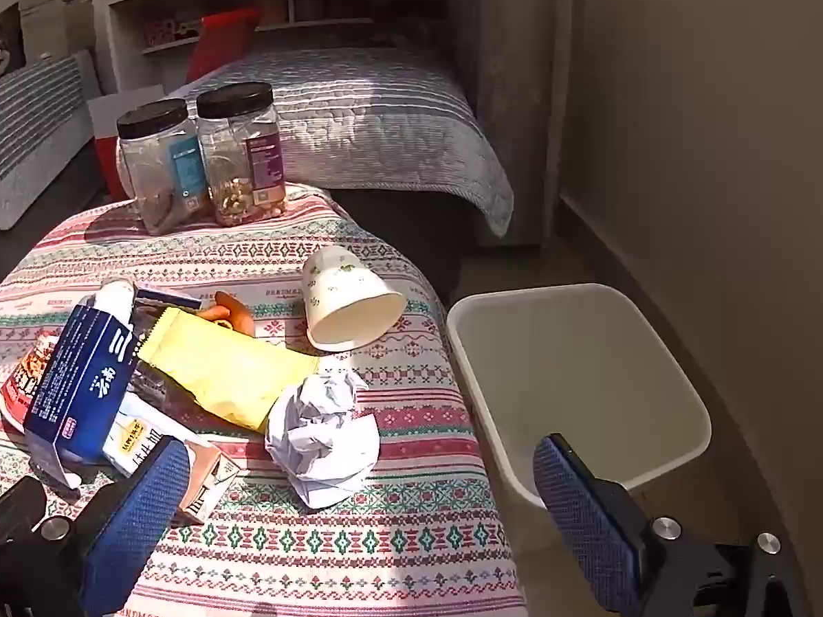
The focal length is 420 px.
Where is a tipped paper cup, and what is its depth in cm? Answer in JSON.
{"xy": [350, 301], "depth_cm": 32.5}
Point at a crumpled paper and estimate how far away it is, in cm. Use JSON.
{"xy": [323, 438], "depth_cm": 21.6}
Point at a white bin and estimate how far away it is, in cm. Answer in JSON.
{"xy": [674, 369], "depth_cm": 32.8}
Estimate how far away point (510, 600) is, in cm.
20.8
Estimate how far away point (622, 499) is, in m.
0.074
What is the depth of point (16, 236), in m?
0.711
